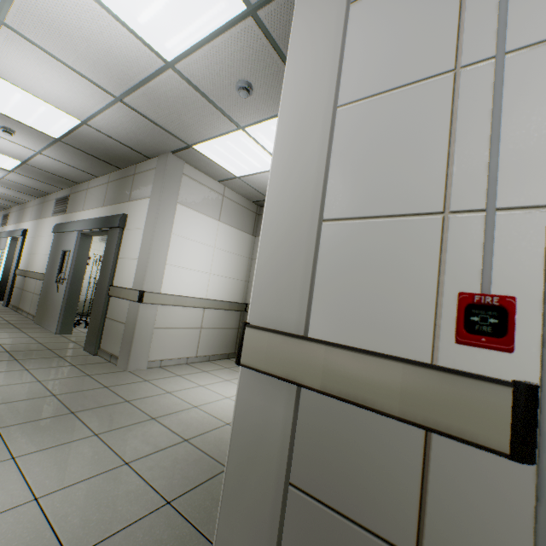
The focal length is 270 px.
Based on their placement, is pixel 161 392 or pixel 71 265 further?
pixel 71 265

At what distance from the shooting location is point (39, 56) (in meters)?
2.67

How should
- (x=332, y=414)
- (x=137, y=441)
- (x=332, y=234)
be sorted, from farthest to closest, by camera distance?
(x=137, y=441) > (x=332, y=234) > (x=332, y=414)

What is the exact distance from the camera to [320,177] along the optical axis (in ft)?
3.67

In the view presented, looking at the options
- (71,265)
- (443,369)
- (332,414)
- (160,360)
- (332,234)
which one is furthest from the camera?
(71,265)

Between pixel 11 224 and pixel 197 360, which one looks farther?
pixel 11 224

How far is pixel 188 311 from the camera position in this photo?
4.68 metres

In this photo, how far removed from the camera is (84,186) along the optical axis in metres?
6.09

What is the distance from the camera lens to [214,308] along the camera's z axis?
508cm

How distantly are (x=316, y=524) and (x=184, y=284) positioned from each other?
13.3ft

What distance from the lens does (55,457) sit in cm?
186

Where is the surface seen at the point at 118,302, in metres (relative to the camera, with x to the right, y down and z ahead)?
(-2.48, 0.47, 4.37)

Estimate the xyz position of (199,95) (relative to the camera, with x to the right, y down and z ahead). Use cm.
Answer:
(-78, -187, 289)

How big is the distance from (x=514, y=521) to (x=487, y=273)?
61 centimetres

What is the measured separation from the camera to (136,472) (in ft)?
6.02

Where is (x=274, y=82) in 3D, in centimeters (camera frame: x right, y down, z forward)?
(1, -179, 257)

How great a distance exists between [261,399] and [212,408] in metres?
2.26

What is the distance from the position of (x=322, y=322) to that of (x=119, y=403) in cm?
276

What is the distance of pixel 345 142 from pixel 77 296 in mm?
6438

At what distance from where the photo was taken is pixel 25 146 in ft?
15.4

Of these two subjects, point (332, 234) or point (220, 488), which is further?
point (220, 488)

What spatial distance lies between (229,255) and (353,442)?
4716mm

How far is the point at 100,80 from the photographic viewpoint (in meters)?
2.87
